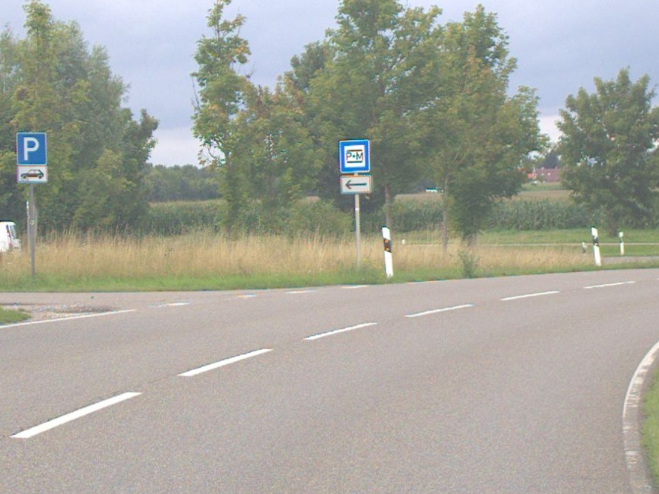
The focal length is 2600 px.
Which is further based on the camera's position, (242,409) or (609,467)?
(242,409)

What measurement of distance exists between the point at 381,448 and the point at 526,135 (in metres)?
61.8

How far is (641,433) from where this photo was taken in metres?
17.7

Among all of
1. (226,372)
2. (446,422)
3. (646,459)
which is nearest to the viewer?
(646,459)

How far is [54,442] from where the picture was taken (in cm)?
1609

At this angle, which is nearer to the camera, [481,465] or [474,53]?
[481,465]

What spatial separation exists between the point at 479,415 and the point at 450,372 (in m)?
4.31

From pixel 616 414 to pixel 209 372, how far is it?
452cm

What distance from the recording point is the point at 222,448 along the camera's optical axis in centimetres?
1597

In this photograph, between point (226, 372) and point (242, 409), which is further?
point (226, 372)

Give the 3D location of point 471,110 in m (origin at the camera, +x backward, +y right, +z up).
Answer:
(-63.53, 3.45, 3.29)

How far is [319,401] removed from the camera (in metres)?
19.7

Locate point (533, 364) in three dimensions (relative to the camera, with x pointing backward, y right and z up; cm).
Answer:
(-2455, 191, -109)

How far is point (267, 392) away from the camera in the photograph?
20459mm

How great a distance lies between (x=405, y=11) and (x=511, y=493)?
5039cm

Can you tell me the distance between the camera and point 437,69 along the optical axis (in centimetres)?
6449

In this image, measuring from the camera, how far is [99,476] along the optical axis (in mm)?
14304

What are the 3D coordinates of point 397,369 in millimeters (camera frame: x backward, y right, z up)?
(-23454, 604, -1093)

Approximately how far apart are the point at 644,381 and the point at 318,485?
9.04 metres

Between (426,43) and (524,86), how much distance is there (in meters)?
9.73

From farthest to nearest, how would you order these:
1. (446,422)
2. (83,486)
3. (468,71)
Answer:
(468,71) → (446,422) → (83,486)

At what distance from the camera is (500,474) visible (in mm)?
14859

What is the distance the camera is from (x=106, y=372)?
73.3ft
